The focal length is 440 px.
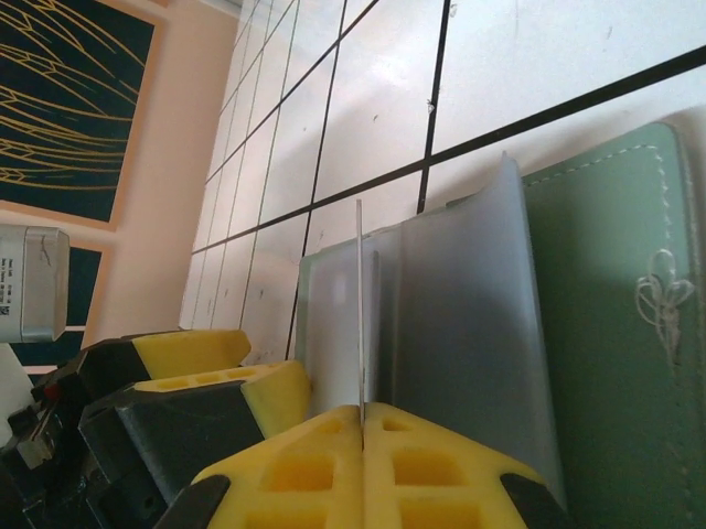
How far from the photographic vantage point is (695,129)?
7.8 centimetres

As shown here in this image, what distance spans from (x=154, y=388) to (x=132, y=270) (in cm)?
54.1

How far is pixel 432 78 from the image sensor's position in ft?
0.51

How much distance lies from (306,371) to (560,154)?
0.407 ft

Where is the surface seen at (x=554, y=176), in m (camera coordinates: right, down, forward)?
(0.047, -0.022, 0.102)

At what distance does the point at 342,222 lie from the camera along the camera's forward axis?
19.9 centimetres

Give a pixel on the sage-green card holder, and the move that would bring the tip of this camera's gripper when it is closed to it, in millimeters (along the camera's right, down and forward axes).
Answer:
[618, 331], offset (49, -23, -11)

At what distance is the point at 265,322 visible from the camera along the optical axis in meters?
0.27

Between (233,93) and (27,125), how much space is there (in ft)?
0.92

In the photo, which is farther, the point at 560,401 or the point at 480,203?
the point at 480,203

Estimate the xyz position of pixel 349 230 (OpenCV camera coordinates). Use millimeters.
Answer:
(-2, -17, 192)

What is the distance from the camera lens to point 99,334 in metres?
0.60

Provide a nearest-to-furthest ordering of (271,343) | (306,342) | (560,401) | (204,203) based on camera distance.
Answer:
(560,401) → (306,342) → (271,343) → (204,203)

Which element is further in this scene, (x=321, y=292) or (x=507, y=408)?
(x=321, y=292)

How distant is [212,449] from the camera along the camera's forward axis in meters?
0.14

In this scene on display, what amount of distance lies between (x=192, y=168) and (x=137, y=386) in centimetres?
56.9

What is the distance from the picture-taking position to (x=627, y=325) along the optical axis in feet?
0.27

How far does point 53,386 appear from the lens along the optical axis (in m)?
0.18

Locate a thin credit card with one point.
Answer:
(360,299)
